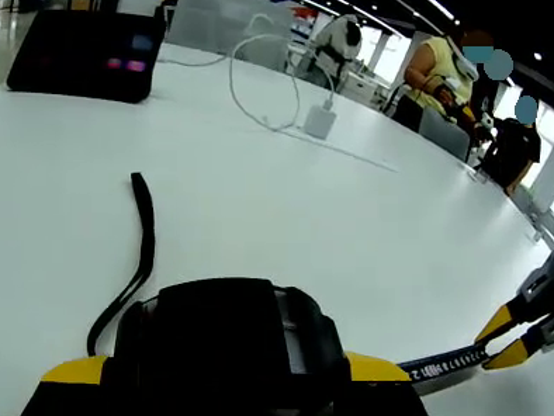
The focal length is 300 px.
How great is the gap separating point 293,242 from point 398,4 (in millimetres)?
6275

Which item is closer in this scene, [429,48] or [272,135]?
[272,135]

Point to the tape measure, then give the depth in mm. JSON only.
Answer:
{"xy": [231, 353], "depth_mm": 72}

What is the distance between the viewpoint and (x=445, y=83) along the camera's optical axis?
1.263 m

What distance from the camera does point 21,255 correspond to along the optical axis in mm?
138

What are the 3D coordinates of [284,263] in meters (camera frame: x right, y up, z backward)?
(0.007, -0.044, -0.234)

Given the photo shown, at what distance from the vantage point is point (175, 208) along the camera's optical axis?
234 mm

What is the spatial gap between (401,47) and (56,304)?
22.486ft

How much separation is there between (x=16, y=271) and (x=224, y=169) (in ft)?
0.739

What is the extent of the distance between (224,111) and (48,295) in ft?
1.280

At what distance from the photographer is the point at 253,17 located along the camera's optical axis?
0.948m

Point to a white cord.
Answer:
(279,93)

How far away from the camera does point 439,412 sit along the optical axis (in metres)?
0.167

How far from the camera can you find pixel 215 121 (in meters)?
0.410

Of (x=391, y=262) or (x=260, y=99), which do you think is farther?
(x=260, y=99)

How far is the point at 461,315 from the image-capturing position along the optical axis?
0.912 ft

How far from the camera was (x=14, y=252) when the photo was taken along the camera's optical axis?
136 mm

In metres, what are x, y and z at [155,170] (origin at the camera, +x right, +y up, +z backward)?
(-0.114, 0.036, -0.264)

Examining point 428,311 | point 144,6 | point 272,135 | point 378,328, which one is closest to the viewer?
point 378,328
